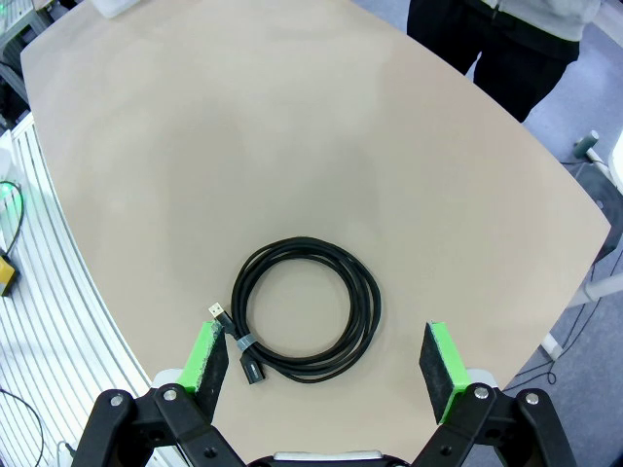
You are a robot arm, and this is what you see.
Compute the depth of the spot at x=595, y=76 in camera coordinates. Roughly is fine. Around 157 centimetres.
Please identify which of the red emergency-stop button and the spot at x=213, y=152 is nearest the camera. No red emergency-stop button in view.
At which pixel can you see the table, and how far away, in centimetres? x=292, y=136, 44 centimetres
